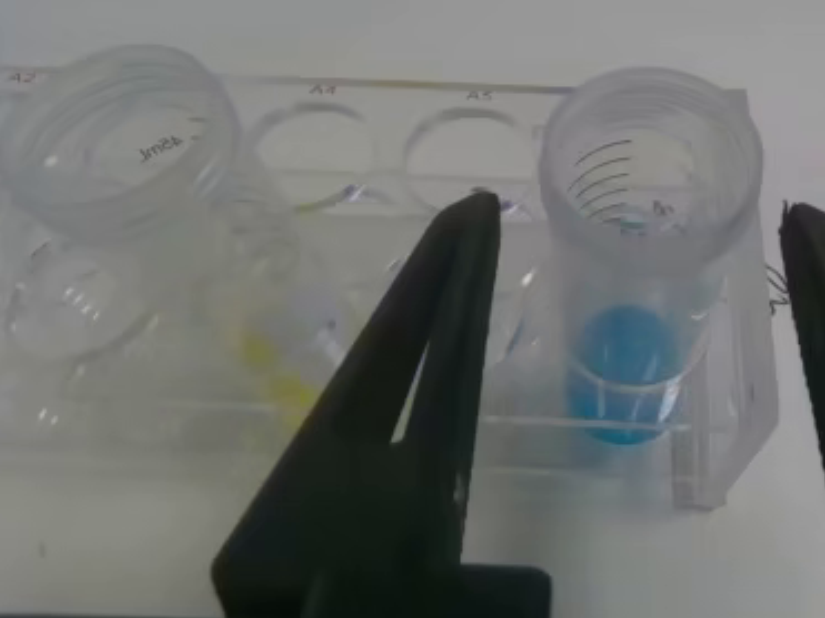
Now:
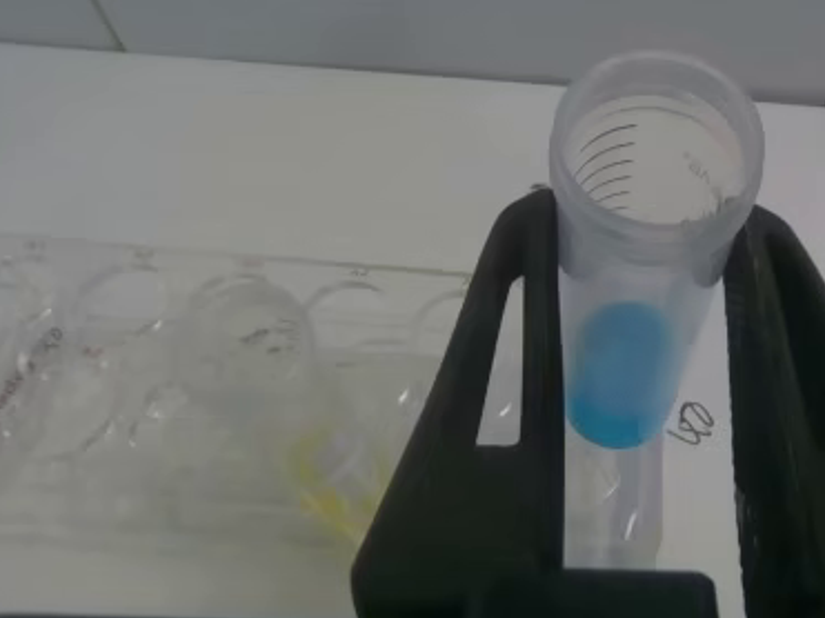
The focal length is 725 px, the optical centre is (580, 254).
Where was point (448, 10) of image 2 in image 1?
out of view
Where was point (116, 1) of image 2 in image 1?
out of view
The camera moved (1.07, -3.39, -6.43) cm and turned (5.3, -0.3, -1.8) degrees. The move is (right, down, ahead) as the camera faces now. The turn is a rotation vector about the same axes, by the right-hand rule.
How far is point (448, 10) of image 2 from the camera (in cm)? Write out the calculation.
Same point in image 1: out of view, so can't triangulate
Depth ≈ 36.9 cm
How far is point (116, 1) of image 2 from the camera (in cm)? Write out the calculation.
Same point in image 1: out of view, so can't triangulate
Depth ≈ 37.6 cm
